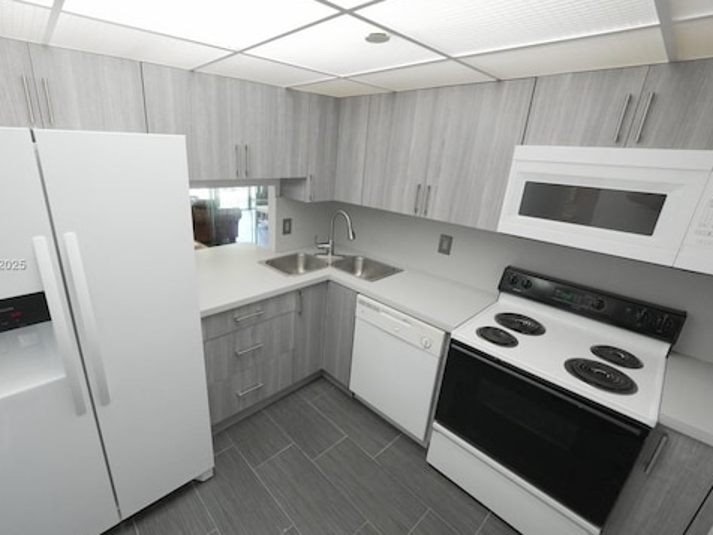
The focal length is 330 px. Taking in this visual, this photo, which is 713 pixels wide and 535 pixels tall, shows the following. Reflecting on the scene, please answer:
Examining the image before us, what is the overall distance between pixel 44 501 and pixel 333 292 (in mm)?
1742

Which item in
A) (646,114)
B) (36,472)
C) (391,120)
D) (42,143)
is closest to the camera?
(42,143)

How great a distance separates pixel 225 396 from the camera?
1.93 m

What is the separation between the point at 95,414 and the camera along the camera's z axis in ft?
3.93

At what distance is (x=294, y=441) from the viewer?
2.06 meters

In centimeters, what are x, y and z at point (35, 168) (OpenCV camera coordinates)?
(-99, -31, 89)

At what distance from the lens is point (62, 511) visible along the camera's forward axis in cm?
119

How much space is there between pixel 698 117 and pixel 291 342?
7.06 ft

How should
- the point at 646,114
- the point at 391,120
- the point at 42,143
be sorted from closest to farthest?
the point at 42,143 → the point at 646,114 → the point at 391,120

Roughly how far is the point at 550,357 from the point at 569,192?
29.1 inches

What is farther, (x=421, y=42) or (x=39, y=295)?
(x=421, y=42)

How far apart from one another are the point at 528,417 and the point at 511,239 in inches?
39.8

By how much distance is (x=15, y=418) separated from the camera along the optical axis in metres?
1.01

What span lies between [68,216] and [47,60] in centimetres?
77

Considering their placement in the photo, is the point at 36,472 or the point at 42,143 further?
the point at 36,472

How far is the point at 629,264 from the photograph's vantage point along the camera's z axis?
5.99 feet

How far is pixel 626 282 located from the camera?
1.85 metres

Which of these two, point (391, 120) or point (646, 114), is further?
point (391, 120)

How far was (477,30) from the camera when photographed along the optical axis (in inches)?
44.8

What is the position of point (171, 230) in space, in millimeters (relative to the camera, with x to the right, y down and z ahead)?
(-759, -152, 1254)

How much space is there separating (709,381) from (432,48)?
1.79 metres

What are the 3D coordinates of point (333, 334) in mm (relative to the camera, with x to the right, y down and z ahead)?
(-198, 489, 2419)

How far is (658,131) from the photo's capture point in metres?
1.43
